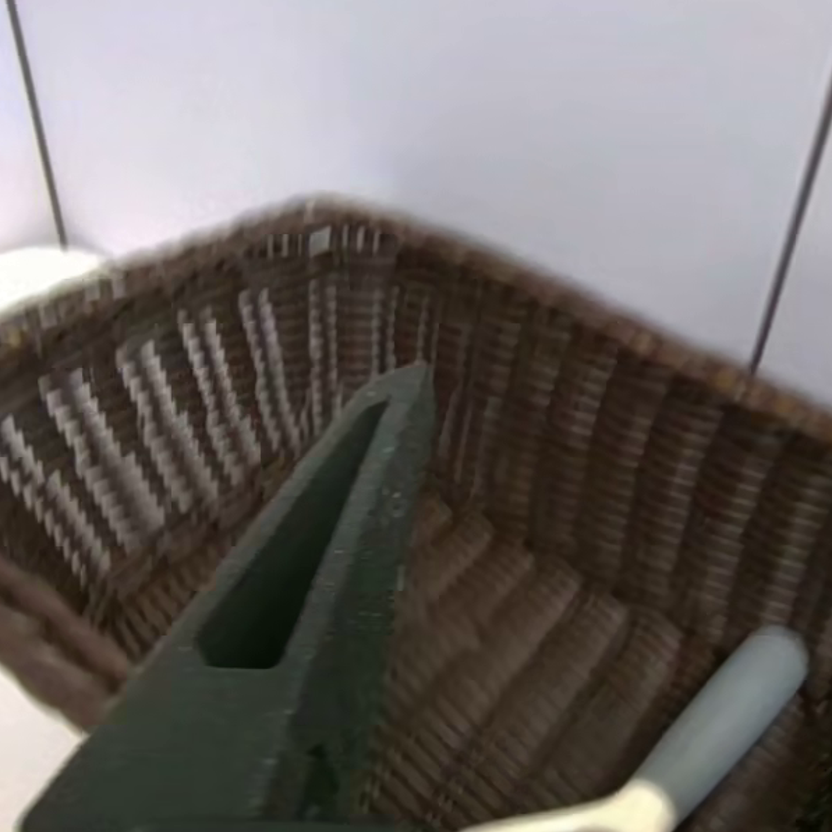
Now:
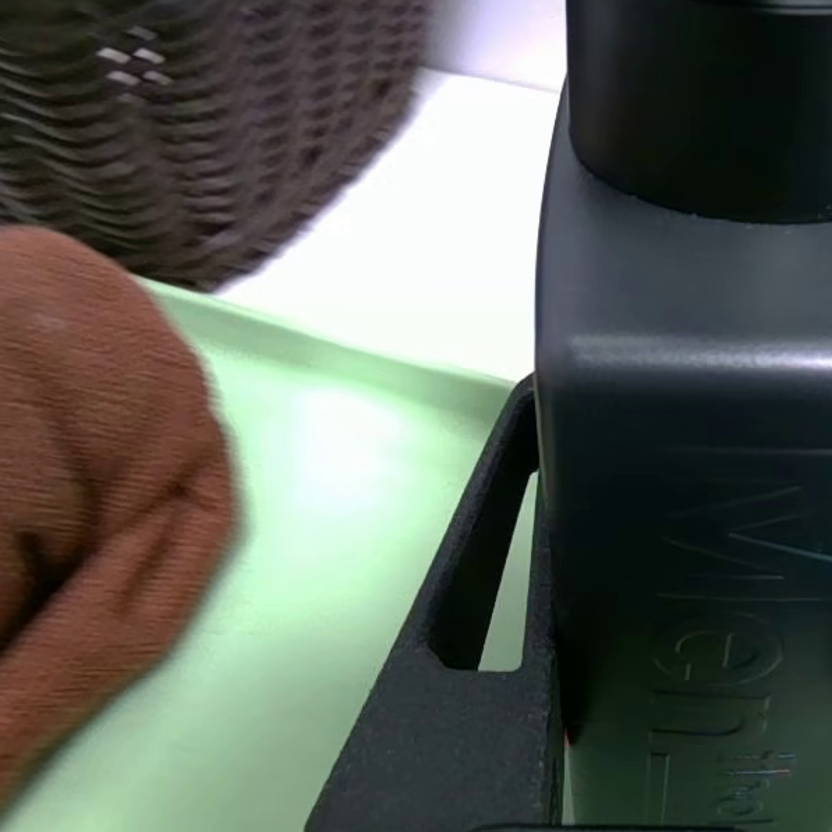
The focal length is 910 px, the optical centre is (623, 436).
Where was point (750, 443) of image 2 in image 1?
moved
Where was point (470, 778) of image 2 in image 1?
on the gripper
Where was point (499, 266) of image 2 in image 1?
out of view
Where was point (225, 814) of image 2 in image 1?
out of view
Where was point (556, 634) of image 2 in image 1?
on the gripper
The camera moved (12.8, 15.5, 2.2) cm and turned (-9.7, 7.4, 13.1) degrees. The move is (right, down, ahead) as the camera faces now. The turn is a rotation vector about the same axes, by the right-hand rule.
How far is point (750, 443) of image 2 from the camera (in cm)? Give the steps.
Match in image 1: it moved, so can't triangulate
Depth ≈ 6.6 cm
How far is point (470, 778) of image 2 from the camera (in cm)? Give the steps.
Match in image 1: it moves with the camera, so can't triangulate
Depth ≈ 7.4 cm
